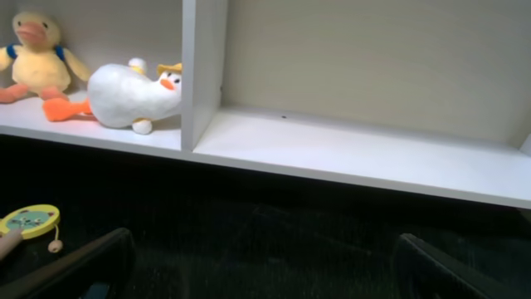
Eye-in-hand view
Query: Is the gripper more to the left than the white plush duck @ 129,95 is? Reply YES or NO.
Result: NO
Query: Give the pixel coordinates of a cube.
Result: I can't spot any cube.
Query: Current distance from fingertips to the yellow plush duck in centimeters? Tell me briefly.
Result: Something like 44.0 cm.
